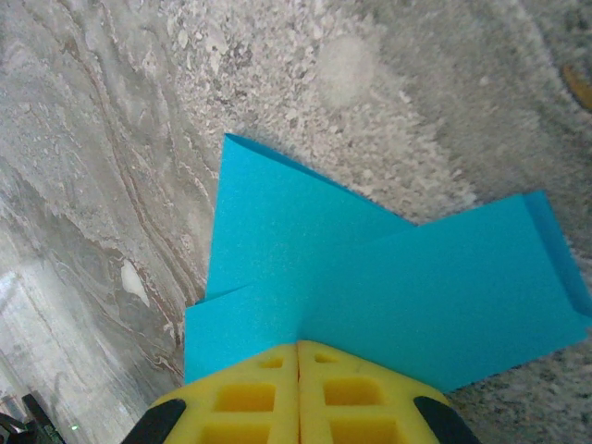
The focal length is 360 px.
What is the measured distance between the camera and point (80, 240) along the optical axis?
0.177 m

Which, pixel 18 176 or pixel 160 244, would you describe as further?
pixel 18 176

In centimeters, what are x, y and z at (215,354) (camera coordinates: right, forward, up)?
(-2.6, 11.6, -4.3)

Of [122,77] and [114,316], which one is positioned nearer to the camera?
[122,77]

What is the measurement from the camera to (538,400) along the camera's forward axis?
59mm

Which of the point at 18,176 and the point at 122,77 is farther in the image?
the point at 18,176

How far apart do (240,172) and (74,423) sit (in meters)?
0.368

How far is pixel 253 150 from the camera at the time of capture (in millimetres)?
82

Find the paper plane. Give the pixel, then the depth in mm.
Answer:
(305, 251), 82 mm

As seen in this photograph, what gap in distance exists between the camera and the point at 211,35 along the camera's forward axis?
0.271 feet

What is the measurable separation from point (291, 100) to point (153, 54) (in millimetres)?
50

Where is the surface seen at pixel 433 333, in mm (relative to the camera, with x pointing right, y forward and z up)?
(25, 67, -21)

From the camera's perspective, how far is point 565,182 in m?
0.049

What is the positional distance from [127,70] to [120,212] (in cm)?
5.5

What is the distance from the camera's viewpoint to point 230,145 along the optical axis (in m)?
0.085

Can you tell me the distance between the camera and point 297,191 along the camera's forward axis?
0.257ft

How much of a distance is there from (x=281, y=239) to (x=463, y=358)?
45 millimetres

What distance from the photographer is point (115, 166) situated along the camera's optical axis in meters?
0.131
